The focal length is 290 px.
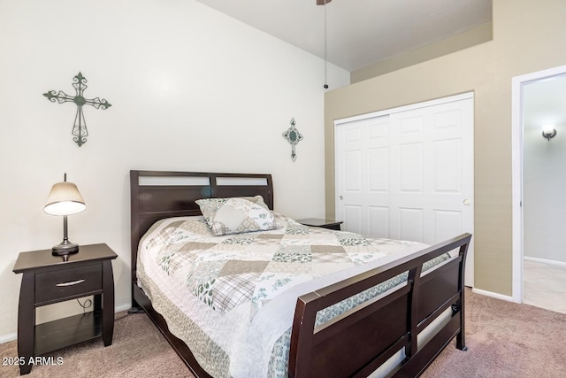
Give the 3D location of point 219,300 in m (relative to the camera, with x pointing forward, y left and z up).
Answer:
(1.26, 0.28, -0.49)

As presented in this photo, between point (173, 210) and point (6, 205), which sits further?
point (173, 210)

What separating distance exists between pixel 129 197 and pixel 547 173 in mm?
4966

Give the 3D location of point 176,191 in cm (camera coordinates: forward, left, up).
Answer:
(276, 103, -3)

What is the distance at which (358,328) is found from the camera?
44.8 inches

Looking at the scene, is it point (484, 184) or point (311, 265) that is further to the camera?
point (484, 184)

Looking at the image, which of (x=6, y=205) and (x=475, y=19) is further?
(x=475, y=19)

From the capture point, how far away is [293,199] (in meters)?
3.89

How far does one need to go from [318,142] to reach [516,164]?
2.31 meters

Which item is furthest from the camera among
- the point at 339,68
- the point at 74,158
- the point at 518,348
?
the point at 339,68

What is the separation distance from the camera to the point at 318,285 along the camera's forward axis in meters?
1.21

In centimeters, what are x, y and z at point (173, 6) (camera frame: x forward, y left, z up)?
(279, 106, 177)

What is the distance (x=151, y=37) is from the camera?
2660 millimetres

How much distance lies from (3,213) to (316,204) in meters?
3.27

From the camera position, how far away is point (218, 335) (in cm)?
122

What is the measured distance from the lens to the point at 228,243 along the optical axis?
2035 millimetres

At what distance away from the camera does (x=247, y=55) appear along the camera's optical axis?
336 cm

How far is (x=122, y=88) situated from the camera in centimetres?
251

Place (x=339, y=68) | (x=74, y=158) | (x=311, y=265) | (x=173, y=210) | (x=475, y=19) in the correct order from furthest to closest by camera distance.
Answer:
(x=339, y=68), (x=475, y=19), (x=173, y=210), (x=74, y=158), (x=311, y=265)

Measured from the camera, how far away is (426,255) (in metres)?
1.40

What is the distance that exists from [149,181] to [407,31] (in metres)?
3.46

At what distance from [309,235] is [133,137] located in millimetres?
1781

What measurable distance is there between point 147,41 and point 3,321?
8.17ft
